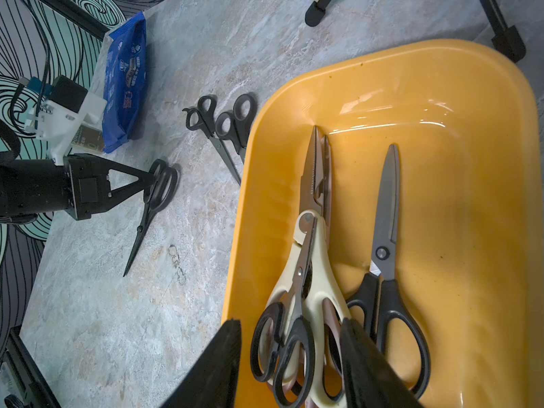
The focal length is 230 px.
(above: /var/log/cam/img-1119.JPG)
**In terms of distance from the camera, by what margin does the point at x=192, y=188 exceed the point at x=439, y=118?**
roughly 15.3 cm

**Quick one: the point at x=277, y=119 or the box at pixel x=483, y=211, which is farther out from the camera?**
the point at x=277, y=119

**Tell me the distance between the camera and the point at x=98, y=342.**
roughly 37.6 cm

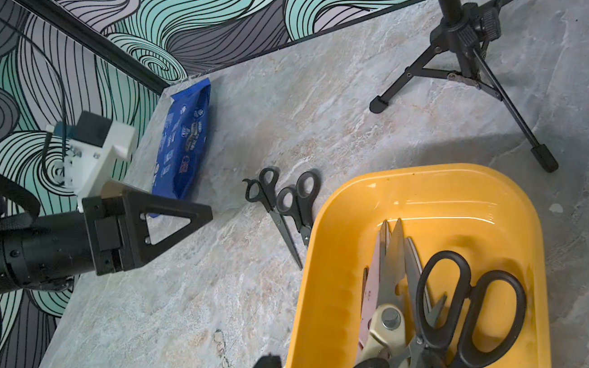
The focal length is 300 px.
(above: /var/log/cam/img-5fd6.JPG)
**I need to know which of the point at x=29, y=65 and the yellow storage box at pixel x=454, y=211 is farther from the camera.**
the point at x=29, y=65

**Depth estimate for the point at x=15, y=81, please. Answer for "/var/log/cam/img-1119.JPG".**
roughly 54.1 cm

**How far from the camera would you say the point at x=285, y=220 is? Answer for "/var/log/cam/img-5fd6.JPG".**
roughly 37.6 cm

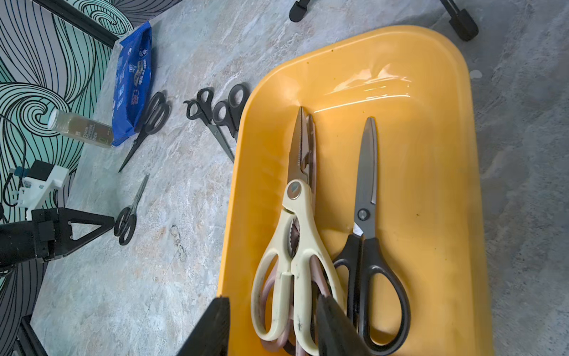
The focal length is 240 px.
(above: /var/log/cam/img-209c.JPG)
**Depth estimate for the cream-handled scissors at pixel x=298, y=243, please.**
roughly 20.2 cm

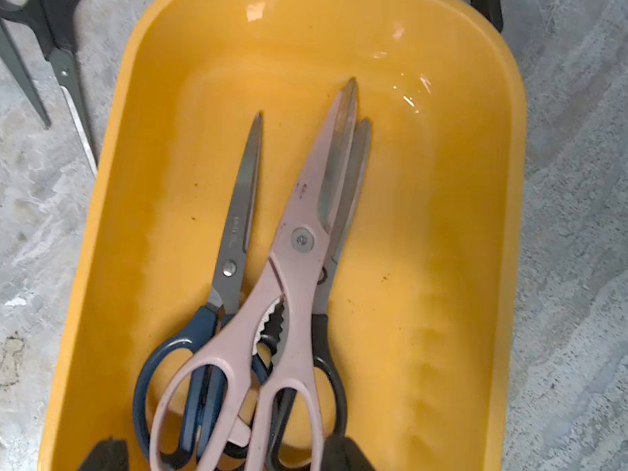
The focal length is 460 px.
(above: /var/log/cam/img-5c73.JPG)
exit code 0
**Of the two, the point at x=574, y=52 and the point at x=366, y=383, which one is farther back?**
the point at x=574, y=52

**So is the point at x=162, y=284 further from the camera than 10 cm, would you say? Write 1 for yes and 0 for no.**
1

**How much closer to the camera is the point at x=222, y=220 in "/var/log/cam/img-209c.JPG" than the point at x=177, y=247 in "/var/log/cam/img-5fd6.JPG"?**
20.8 cm

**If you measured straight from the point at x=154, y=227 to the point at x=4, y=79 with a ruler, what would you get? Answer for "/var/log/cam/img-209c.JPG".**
roughly 55.5 cm

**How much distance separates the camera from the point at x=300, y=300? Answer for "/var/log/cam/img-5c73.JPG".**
roughly 21.8 cm

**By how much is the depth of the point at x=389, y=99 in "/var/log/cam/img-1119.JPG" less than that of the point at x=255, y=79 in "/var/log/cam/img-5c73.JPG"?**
8.4 cm

